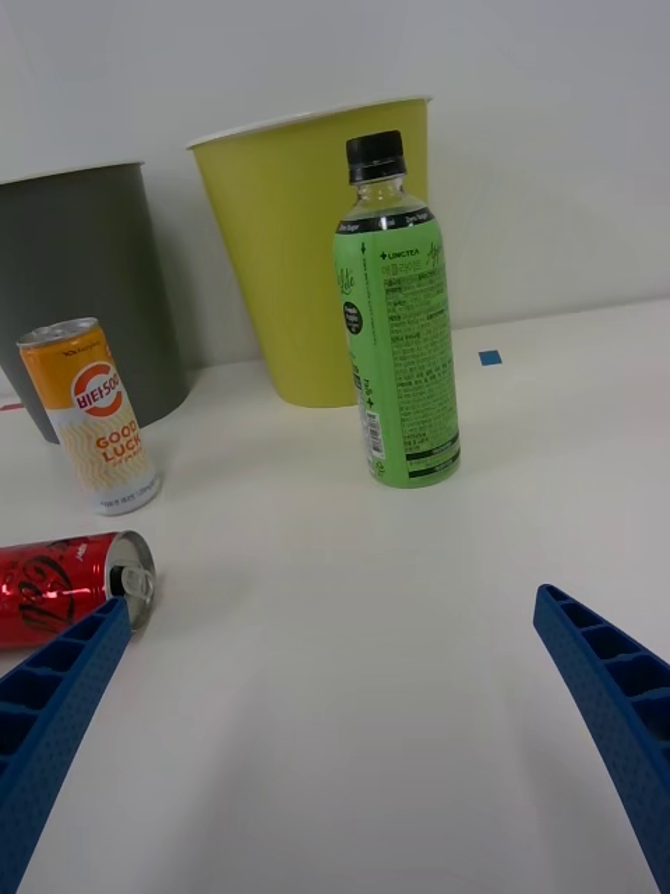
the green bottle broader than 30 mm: yes
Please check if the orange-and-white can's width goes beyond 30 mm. yes
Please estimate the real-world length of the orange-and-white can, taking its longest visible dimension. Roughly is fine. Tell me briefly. 138 mm.
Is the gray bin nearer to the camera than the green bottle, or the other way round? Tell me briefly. Should be the green bottle.
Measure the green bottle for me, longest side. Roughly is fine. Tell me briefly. Looks like 205 mm.
